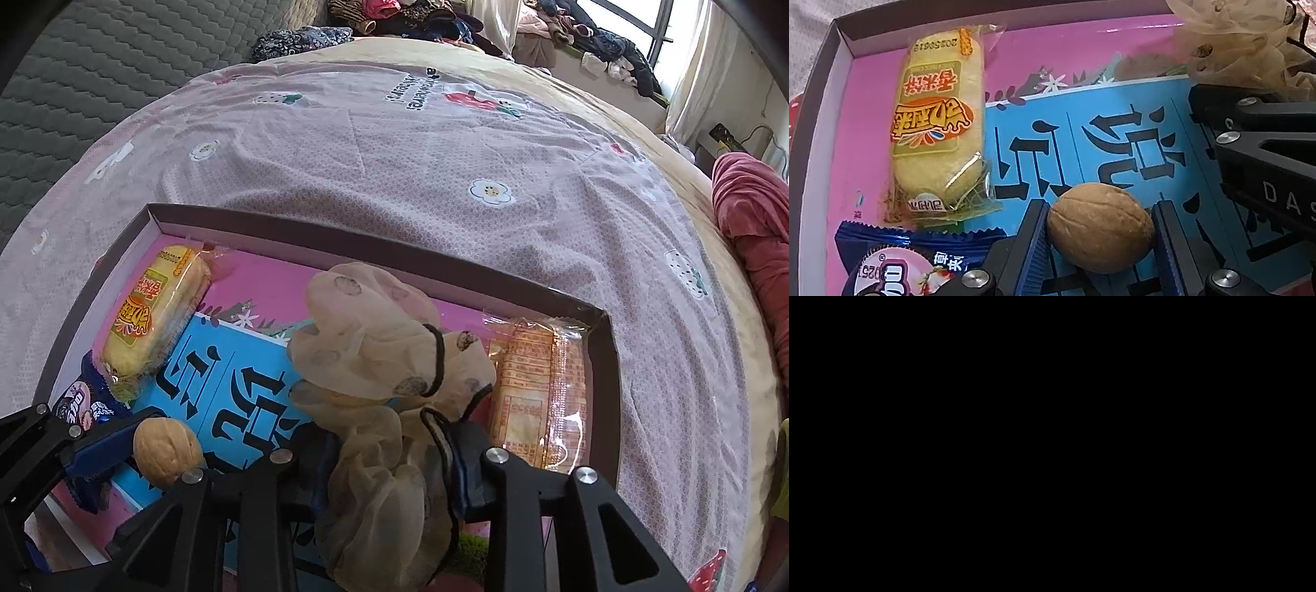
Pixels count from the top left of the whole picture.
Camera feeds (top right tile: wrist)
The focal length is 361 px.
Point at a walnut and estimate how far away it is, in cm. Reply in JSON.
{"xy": [1102, 230], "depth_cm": 9.8}
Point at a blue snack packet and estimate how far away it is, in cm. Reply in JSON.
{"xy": [901, 277], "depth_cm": 9.0}
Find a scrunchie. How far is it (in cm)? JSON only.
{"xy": [1233, 26], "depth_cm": 12.9}
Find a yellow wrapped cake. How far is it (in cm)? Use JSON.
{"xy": [936, 119], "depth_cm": 12.3}
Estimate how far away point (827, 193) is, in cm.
12.1
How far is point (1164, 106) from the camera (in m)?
0.168
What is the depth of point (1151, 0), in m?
0.199
